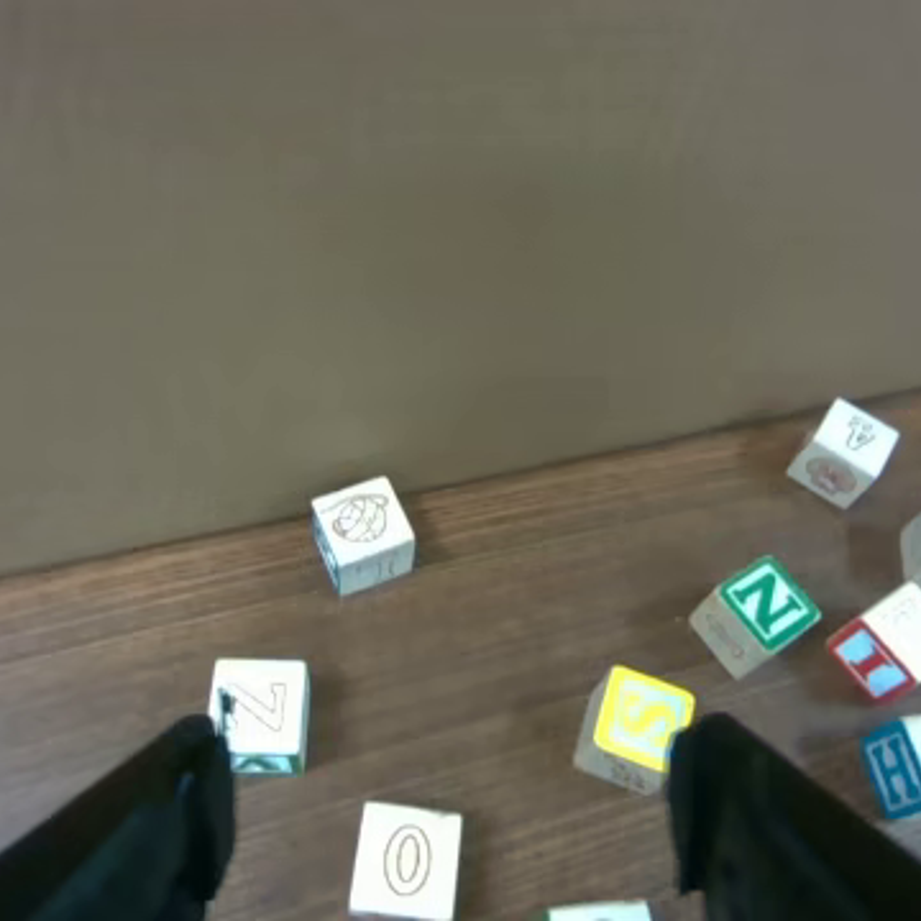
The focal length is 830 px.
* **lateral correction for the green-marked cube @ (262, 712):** Left 2.5 inches
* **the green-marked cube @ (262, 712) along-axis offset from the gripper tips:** 5.1 inches
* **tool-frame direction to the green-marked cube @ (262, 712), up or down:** Down
